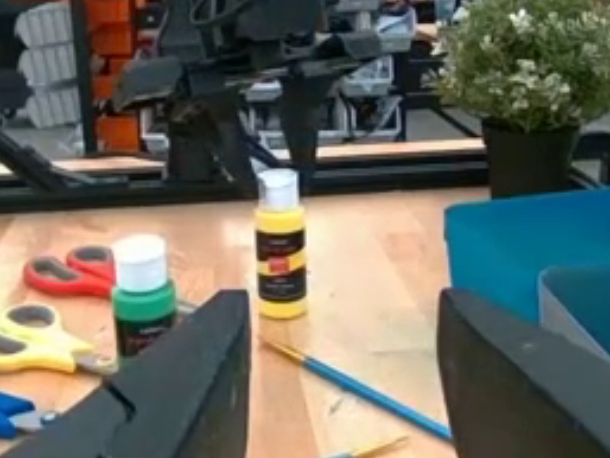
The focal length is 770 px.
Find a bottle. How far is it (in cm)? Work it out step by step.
Pixel: (281, 217)
Edges: (280, 169), (280, 316)
Span in the image = 316 − 169 = 147 px
Real span ≈ 10.0 cm
Depth = focal length × real span ÷ span in the image = 770 × 10.0 ÷ 147 = 52.4 cm
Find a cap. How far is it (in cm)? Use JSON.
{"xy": [138, 252], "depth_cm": 39.1}
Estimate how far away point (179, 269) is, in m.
0.614
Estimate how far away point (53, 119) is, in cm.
303.0
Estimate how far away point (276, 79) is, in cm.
52.0
